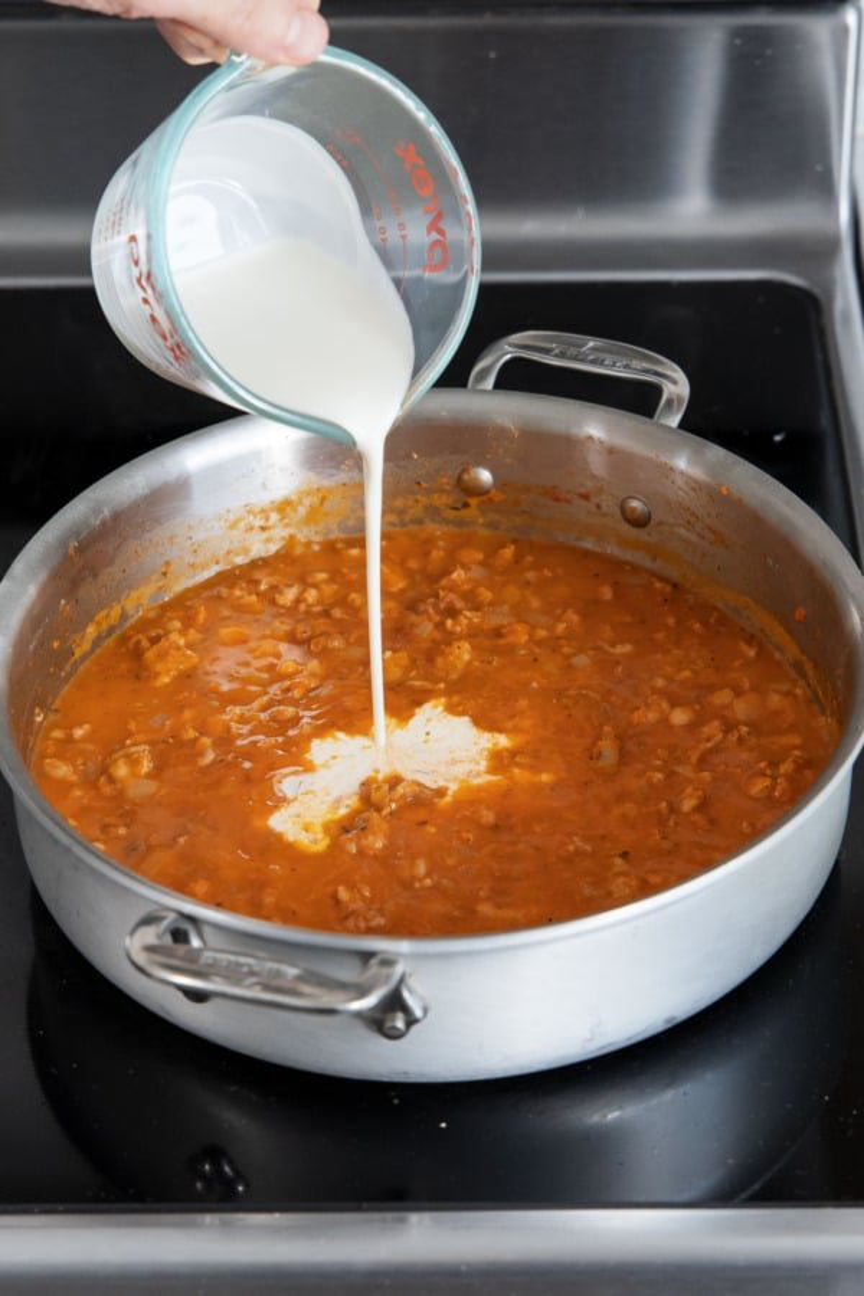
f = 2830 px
The estimated width of the pyrex measuring cup at (x=300, y=190) is 0.13 meters.
Checking the pan helper handle at (x=270, y=978) against the pyrex measuring cup at (x=300, y=190), the one with less depth is the pan helper handle.
The Euclidean distance from the pan helper handle at (x=270, y=978) to the pyrex measuring cup at (x=300, y=190) measures 0.30 meters.
The maximum extent of the pan helper handle at (x=270, y=978) is roughly 0.09 meters.
